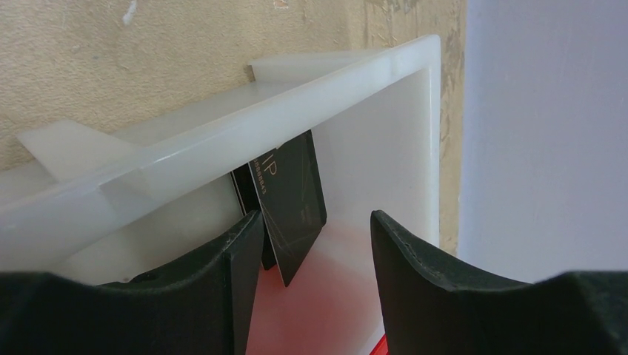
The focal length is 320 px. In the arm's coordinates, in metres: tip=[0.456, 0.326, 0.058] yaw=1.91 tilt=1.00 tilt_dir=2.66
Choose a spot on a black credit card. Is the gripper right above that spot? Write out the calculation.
Black credit card: pixel (278, 180)
Where the gripper would land: (275, 201)
Offset right in the image ≈ 0.003 m
Offset up in the image ≈ 0.011 m
Image right, in the arm's axes = (cos(yaw), sin(yaw)) = (cos(1.91), sin(1.91)) = (-0.333, 0.943)
Image up, in the arm's axes = (-sin(yaw), cos(yaw)) = (-0.943, -0.333)
Move = offset right · image right + offset up · image up = 0.003 · (-0.333, 0.943) + 0.011 · (-0.943, -0.333) = (-0.011, -0.001) m
Target = tip + move = (0.456, 0.326) + (-0.011, -0.001) = (0.445, 0.325) m
Distance to move = √((-0.011)² + (-0.001)²) = 0.011 m
Lined up (within 0.02 m)? 0.011 < 0.02, so yes
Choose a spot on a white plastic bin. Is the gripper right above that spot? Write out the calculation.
White plastic bin: pixel (121, 200)
Where the gripper would land: (275, 201)
Offset right in the image ≈ -0.087 m
Offset up in the image ≈ 0.038 m
Image right, in the arm's axes = (cos(yaw), sin(yaw)) = (cos(1.91), sin(1.91)) = (-0.333, 0.943)
Image up, in the arm's axes = (-sin(yaw), cos(yaw)) = (-0.943, -0.333)
Move = offset right · image right + offset up · image up = -0.087 · (-0.333, 0.943) + 0.038 · (-0.943, -0.333) = (-0.007, -0.095) m
Target = tip + move = (0.456, 0.326) + (-0.007, -0.095) = (0.449, 0.231) m
Distance to move = √((-0.007)² + (-0.095)²) = 0.095 m
Lined up (within 0.02 m)? 0.095 ≥ 0.02, so no
